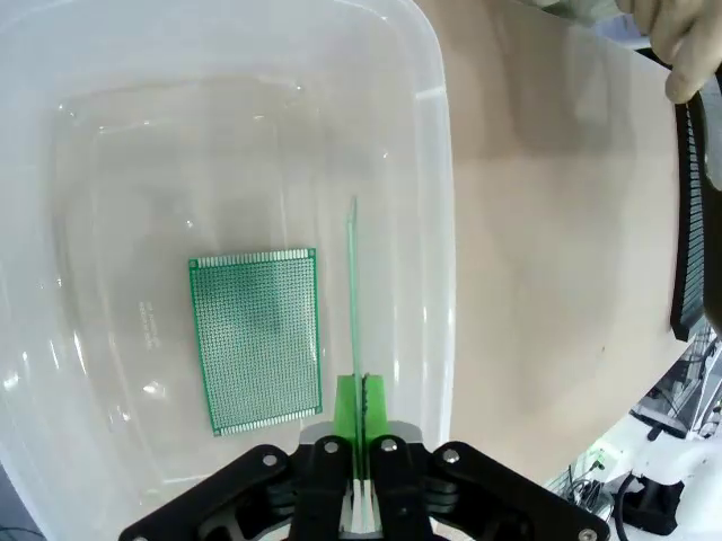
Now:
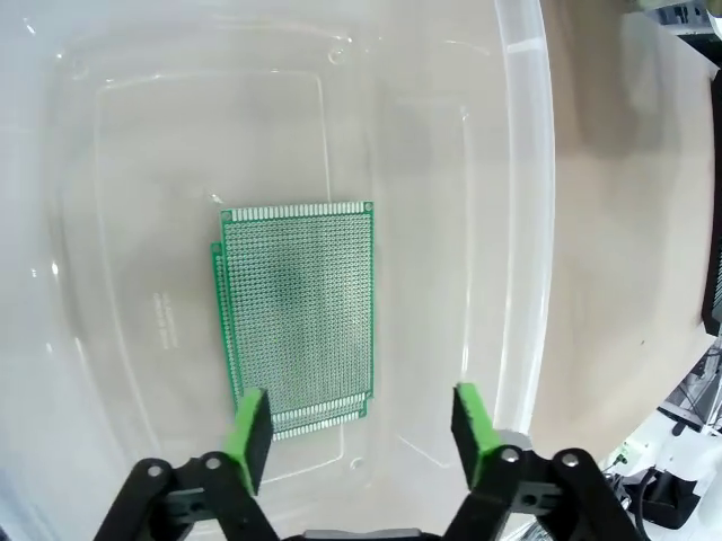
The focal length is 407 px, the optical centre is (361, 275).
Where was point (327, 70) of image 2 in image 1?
[282, 114]
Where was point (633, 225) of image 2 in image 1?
[584, 238]
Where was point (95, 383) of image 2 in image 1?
[90, 378]
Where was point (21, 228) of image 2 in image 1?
[31, 247]
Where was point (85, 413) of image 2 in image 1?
[81, 404]
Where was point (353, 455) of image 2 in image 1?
hidden
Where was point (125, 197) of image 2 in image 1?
[116, 223]
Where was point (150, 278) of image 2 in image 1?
[137, 290]
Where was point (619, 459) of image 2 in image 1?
[596, 465]
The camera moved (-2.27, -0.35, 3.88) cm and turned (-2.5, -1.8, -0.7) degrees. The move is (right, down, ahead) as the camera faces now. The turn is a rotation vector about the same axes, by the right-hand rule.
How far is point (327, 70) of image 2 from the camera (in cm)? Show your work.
Same point in image 1: (282, 114)
Lens distortion: too large to triangulate
Depth: about 19.0 cm
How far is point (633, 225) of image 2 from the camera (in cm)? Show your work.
Same point in image 1: (584, 238)
Lens distortion: too large to triangulate
Depth: about 35.8 cm
